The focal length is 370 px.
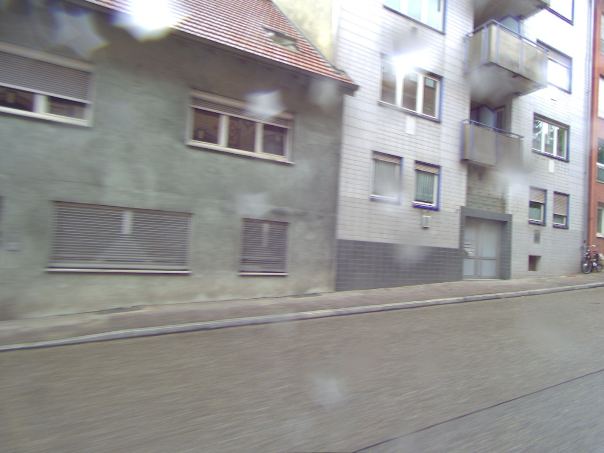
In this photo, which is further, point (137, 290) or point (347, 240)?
point (347, 240)

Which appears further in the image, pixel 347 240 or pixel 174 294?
pixel 347 240

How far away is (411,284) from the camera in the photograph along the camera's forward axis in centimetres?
1066

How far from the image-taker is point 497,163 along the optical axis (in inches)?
488

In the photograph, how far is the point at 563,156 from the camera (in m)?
14.6

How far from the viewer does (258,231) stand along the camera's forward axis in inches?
356

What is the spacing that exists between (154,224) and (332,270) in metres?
4.34

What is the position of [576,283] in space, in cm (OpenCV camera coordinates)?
(900, 181, 1160)

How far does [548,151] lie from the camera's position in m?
14.2

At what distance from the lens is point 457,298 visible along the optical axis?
30.3 feet

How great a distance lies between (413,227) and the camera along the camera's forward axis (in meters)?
11.0

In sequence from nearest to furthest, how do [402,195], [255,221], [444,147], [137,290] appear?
1. [137,290]
2. [255,221]
3. [402,195]
4. [444,147]

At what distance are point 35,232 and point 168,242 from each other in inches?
88.4

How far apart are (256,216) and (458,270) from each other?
7.03 meters

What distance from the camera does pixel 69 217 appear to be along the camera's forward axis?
24.2ft

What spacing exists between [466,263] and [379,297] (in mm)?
5362

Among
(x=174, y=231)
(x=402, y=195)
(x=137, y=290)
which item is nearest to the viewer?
(x=137, y=290)

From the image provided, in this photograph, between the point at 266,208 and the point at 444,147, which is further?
the point at 444,147

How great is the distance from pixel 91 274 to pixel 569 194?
55.4ft

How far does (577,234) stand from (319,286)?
12480 mm

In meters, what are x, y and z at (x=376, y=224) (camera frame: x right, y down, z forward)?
(2.12, -0.07, 10.36)

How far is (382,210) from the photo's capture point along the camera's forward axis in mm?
10488

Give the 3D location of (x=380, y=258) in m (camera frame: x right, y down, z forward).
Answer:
(2.24, 0.88, 10.44)
